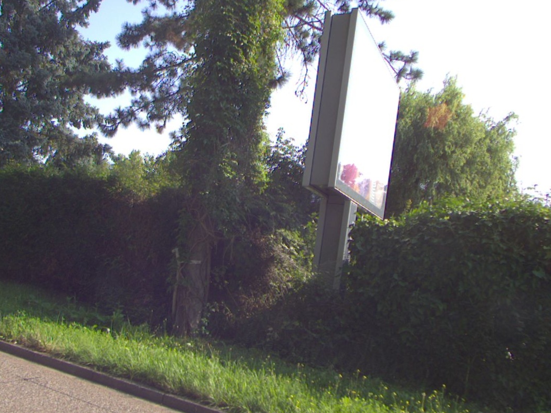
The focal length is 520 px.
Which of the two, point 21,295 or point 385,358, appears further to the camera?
point 21,295

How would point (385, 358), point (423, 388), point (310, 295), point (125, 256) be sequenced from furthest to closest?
1. point (125, 256)
2. point (310, 295)
3. point (385, 358)
4. point (423, 388)

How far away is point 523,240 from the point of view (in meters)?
6.91

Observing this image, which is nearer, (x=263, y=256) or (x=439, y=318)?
(x=439, y=318)

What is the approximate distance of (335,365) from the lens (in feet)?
24.6

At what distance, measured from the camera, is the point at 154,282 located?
9.44m

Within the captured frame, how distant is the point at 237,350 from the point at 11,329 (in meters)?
3.27

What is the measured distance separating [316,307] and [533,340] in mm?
2868

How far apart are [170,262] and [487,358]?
5.40m

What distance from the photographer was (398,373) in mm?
7203

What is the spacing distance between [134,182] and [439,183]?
1581 centimetres

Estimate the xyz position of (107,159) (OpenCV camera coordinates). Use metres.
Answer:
(-6.53, -1.78, 19.81)

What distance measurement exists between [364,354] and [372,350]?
125 mm

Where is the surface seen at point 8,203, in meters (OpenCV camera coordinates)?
(-6.29, -0.09, 11.60)

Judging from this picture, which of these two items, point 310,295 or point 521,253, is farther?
point 310,295

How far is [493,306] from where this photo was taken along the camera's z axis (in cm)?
681

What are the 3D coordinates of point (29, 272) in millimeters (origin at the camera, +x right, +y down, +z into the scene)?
(-5753, 1445, 11447)

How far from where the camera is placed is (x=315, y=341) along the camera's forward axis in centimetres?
776

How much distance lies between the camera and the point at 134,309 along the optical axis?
8.81 metres

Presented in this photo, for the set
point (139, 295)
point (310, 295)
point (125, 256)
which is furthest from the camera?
point (125, 256)

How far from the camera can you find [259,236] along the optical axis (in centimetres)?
834

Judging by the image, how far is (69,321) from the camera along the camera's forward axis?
7.36 m

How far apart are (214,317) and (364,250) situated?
2723mm
